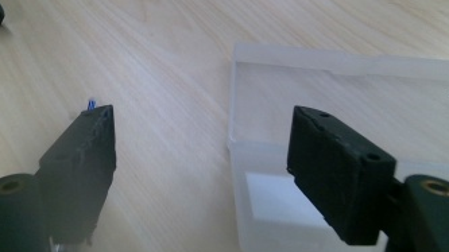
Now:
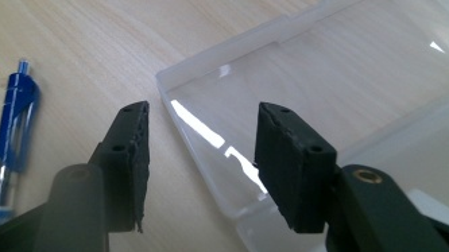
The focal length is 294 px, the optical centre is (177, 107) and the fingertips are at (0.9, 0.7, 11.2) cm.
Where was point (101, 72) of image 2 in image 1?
[154, 115]
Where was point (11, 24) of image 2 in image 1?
[80, 67]
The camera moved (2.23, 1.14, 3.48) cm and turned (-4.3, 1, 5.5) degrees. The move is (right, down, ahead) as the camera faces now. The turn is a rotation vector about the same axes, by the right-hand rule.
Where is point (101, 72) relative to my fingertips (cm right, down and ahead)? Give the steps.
In image 1: (154, 115)
Lens distortion: small
With the camera's turn undone = (154, 115) rotated by (4.3, -1, -5.5) degrees = (149, 95)
Parallax in x = 149 - 101 = 48 px
Pixels from centre = 149 - 177 = -28 px
Depth = (focal length * move right - pixels from centre * move ahead) / parallax = (294 * 2.23 - (-28) * 3.48) / 48 = (655.62 - (-97.44)) / 48 = 753.06 / 48 = 15.7 cm
Right of the camera = (x - centre x) * depth / focal length = (101 - 177) * 15.7 / 294 = -4.1 cm
Down from the camera = (y - centre y) * depth / focal length = (72 - 107) * 15.7 / 294 = -1.9 cm
From the fingertips = (right, down, depth) - fingertips = (-4.1, -1.9, 15.7) - (0.9, 0.7, 11.2) = (-5.0, -2.6, 4.5) cm
Between the fingers? no
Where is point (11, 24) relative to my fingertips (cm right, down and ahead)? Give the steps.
In image 1: (80, 67)
Lens distortion: small
With the camera's turn undone = (80, 67) rotated by (4.3, -1, -5.5) degrees = (69, 54)
Parallax in x = 69 - 11 = 58 px
Pixels from centre = 69 - 177 = -108 px
Depth = (focal length * move right - pixels from centre * move ahead) / parallax = (294 * 2.23 - (-108) * 3.48) / 58 = (655.62 - (-375.84)) / 58 = 1031.46 / 58 = 17.8 cm
Right of the camera = (x - centre x) * depth / focal length = (11 - 177) * 17.8 / 294 = -10.1 cm
Down from the camera = (y - centre y) * depth / focal length = (24 - 107) * 17.8 / 294 = -5.0 cm
From the fingertips = (right, down, depth) - fingertips = (-10.1, -5.0, 17.8) - (0.9, 0.7, 11.2) = (-11.0, -5.7, 6.6) cm
Between the fingers? no
